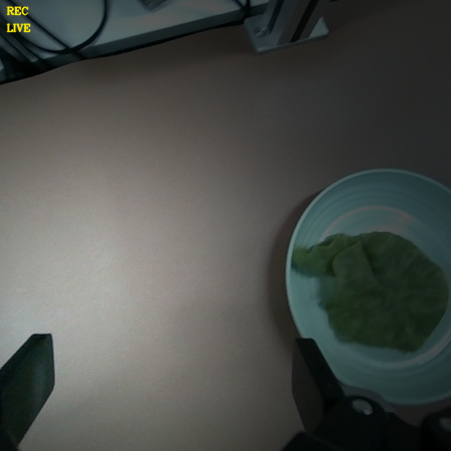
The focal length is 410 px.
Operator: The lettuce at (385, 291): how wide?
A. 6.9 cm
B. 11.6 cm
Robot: B
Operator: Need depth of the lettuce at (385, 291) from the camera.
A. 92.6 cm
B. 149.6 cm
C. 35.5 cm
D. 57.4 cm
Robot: C
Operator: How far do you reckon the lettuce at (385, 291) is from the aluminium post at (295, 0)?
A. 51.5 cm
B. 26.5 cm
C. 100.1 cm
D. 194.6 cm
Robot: B
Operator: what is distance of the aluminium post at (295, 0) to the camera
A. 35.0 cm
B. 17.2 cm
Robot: A
